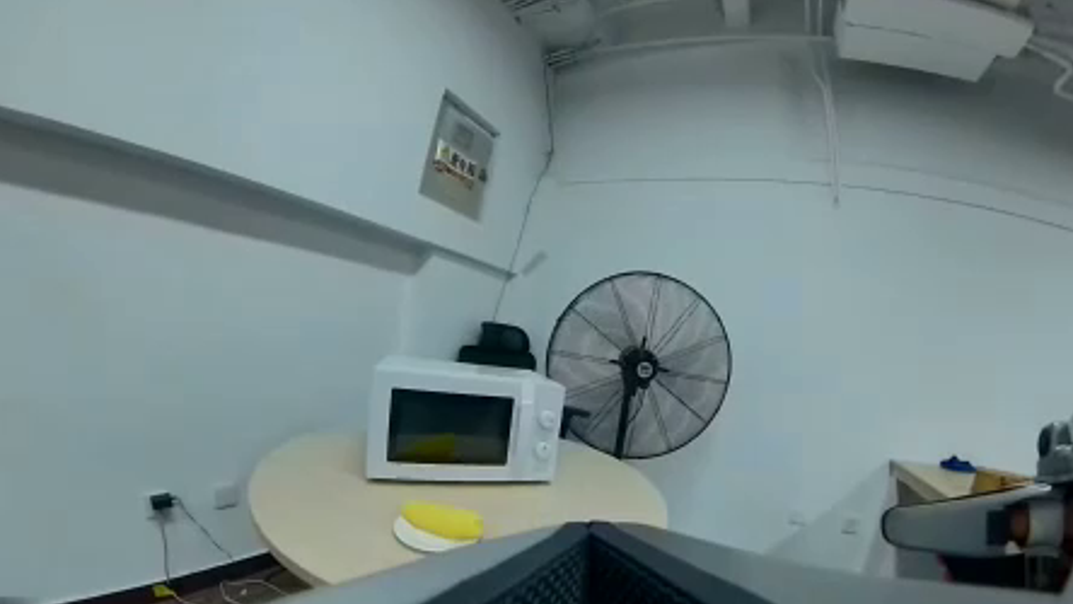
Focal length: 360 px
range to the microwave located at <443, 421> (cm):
76.9
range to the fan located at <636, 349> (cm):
152.3
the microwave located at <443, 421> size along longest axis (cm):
42.5
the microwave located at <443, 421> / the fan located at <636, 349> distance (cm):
94.3
